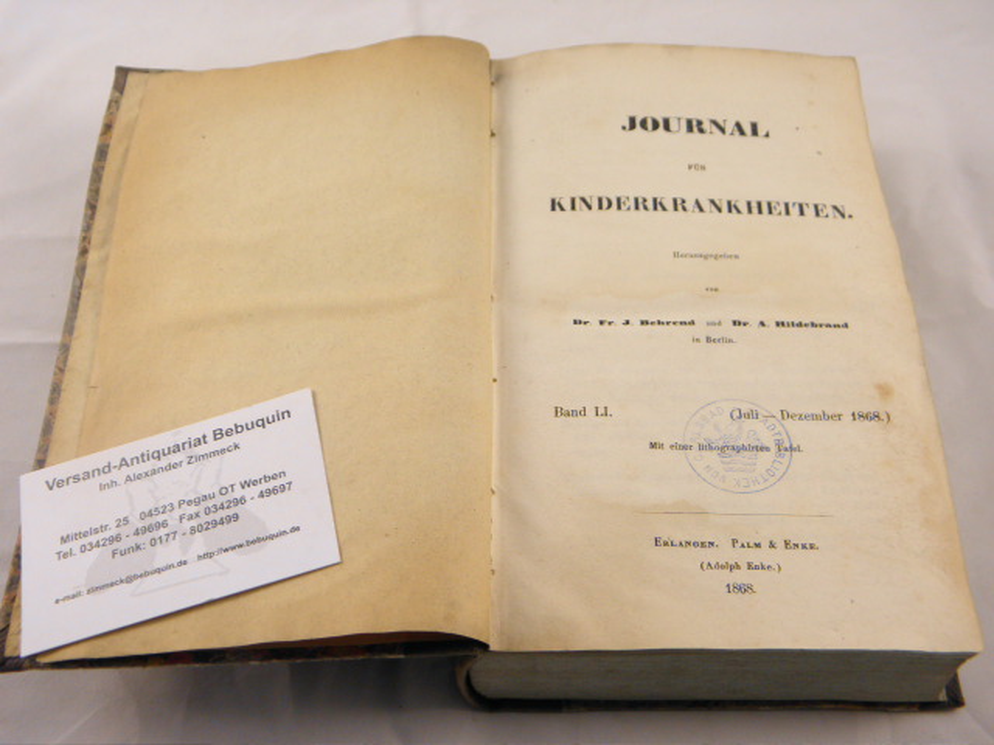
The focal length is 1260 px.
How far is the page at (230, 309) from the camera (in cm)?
36.8
